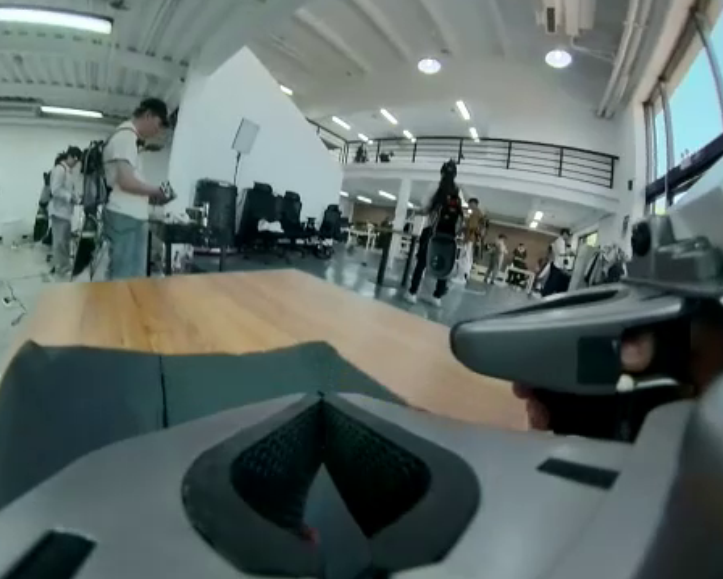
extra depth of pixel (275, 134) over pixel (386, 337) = 10.1 ft
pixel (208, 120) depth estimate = 8.4 ft
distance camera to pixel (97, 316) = 1.1 ft
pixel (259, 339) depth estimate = 1.6 ft
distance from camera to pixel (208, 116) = 8.3 ft
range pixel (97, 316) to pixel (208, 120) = 12.1 ft
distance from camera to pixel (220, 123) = 9.0 ft
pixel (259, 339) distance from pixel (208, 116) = 12.5 ft
